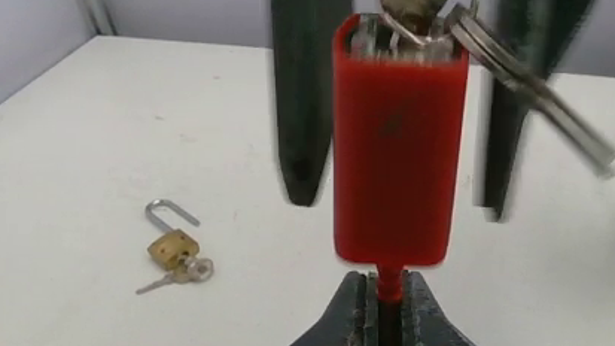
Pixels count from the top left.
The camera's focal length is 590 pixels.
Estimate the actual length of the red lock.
31 millimetres

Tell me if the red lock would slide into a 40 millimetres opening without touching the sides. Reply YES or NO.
YES

